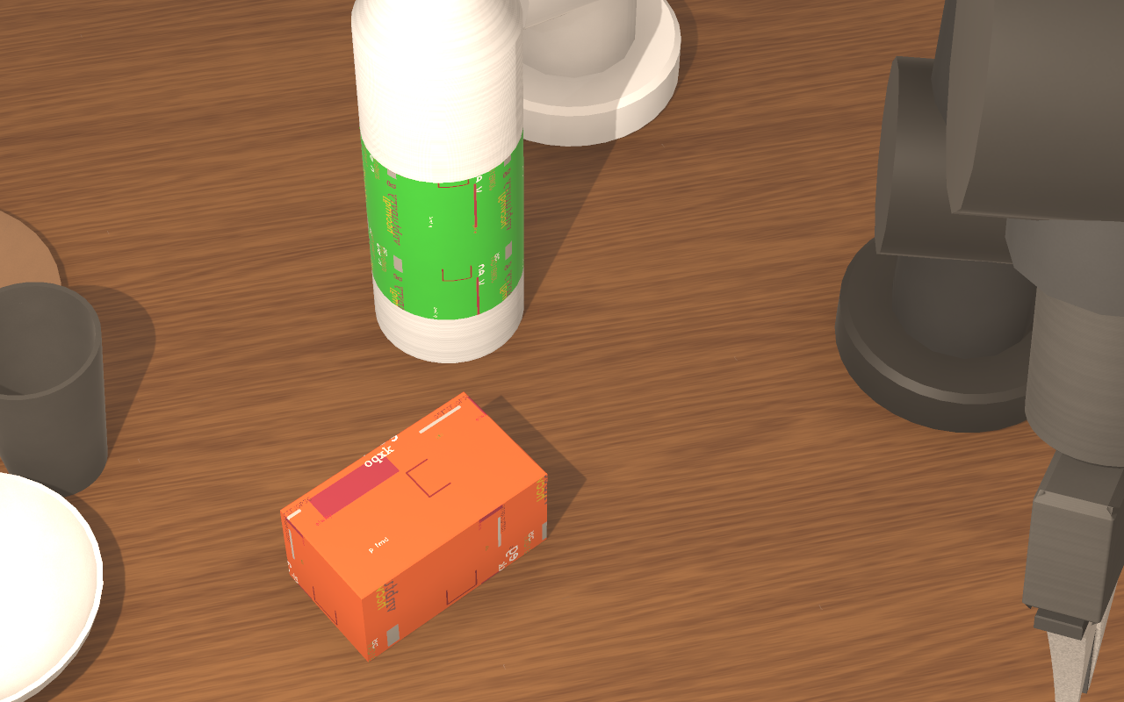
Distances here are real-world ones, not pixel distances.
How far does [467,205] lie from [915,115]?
9.47 inches

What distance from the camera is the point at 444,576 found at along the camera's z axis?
1208 millimetres

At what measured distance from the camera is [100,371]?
1223mm

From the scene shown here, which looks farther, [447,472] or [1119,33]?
[447,472]

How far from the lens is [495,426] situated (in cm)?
123.1

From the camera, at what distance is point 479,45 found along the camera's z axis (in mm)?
1153

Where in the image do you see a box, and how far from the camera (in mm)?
[415, 525], 1191 mm

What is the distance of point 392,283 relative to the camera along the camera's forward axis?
129.8 cm

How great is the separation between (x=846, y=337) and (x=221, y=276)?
37.1 centimetres

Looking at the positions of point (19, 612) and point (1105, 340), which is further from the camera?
point (19, 612)

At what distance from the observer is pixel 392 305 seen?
1315mm

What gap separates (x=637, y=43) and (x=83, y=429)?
0.441 metres

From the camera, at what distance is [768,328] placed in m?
1.355

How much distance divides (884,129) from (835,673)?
296mm

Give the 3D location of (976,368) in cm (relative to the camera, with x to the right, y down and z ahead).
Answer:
(23.2, 1.0, 129.4)

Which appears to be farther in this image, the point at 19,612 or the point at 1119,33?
the point at 19,612

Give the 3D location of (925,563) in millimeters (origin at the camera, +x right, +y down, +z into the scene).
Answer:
(198, 116, 1255)

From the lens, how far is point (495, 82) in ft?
3.850
